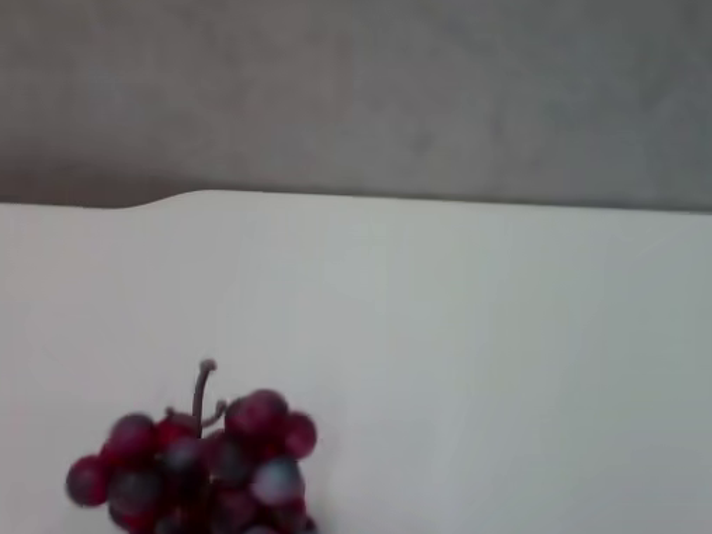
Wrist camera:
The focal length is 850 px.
pixel (684, 194) or pixel (563, 444) nearer to camera Answer: pixel (563, 444)
Please estimate how far pixel (308, 336) lies from pixel (193, 89). Round it. Spell it out. Answer: sixteen centimetres
What distance separates pixel (642, 215) from the camera? Round it. Spell it out. Answer: fifty-two centimetres
